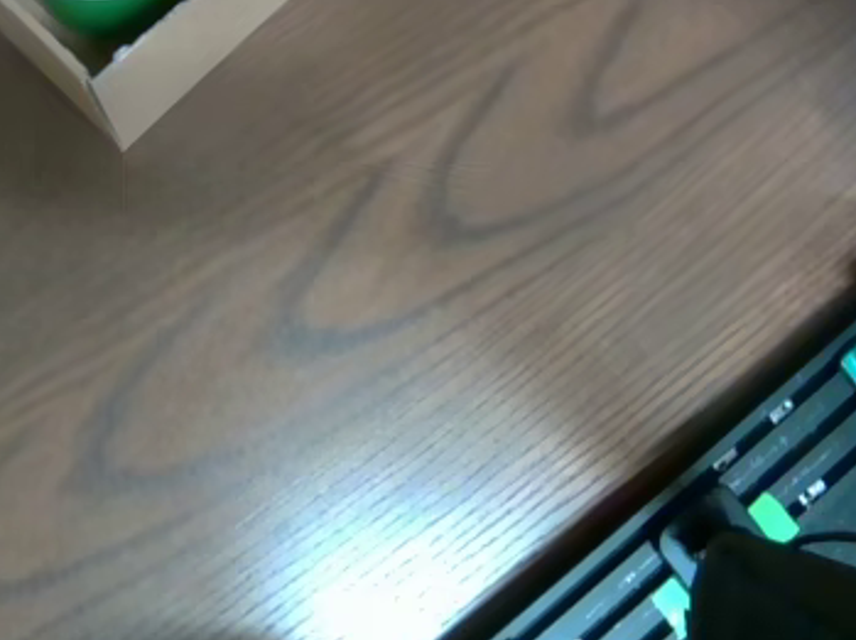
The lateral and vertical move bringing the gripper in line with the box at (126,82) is 7.8 centimetres left and 0.7 centimetres up.
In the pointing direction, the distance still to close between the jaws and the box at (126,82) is 25.5 centimetres.
